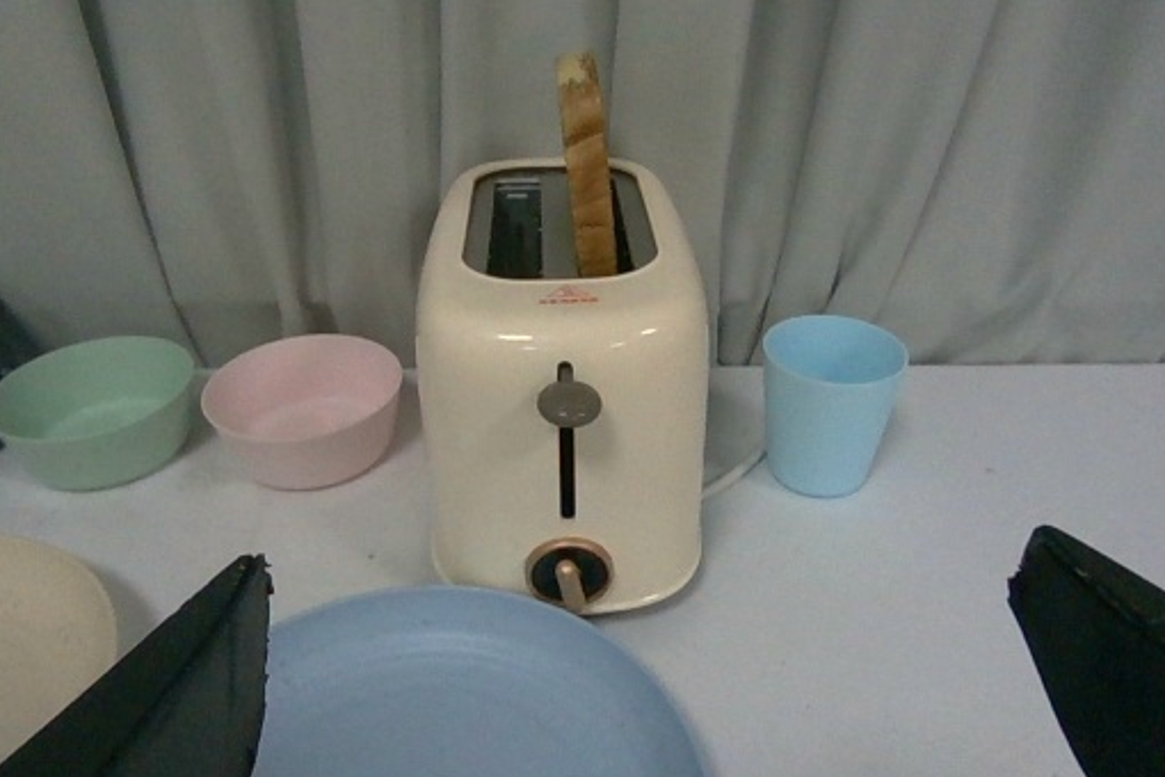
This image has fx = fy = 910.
**Which is smaller in the real world: the blue cup @ column 828, row 430 or the cream toaster @ column 563, row 380?**
The blue cup

**In the camera view, which way is the cream toaster @ column 563, row 380 from the blue cup @ column 828, row 430: left or right?**
Left

**On screen, must the blue plate @ column 462, row 739 move down or up to reach the blue cup @ column 828, row 430?**
Up

**Horizontal position check: is the blue plate @ column 462, row 739 right or left of the blue cup @ column 828, row 430 in the image?**
Left

